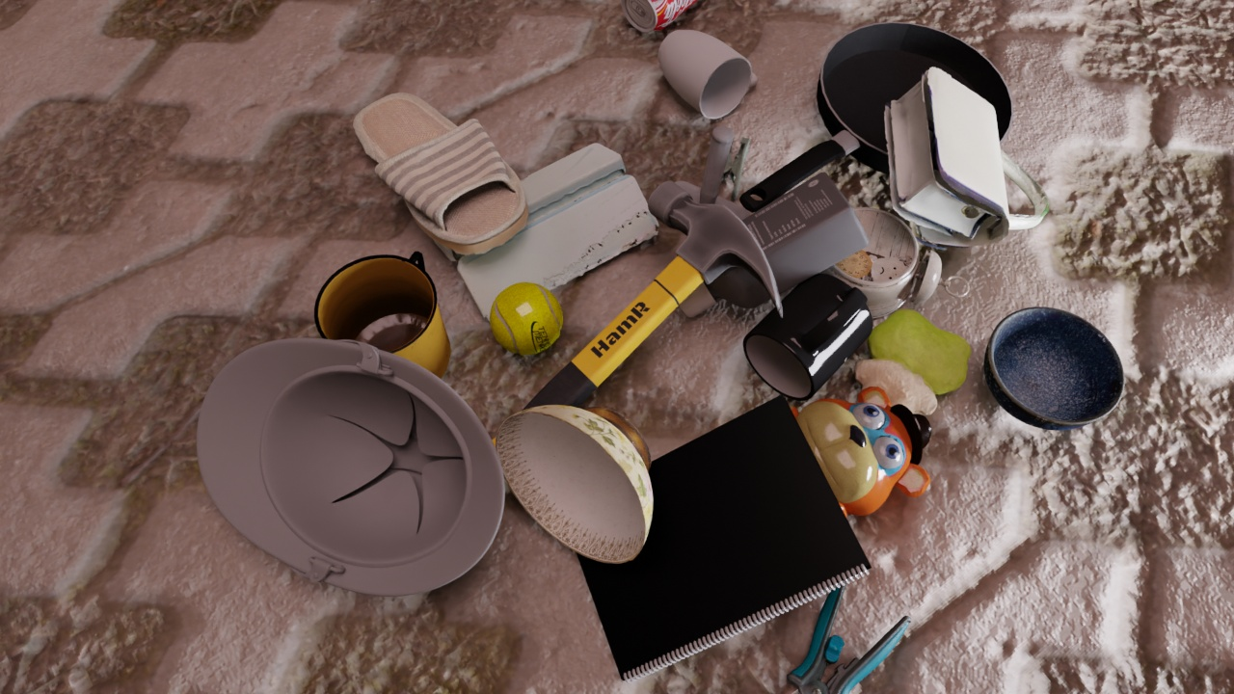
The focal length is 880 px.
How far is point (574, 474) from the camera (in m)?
0.655
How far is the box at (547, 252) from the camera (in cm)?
86.4
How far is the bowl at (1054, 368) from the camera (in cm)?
78.2
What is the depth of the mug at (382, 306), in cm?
77.8
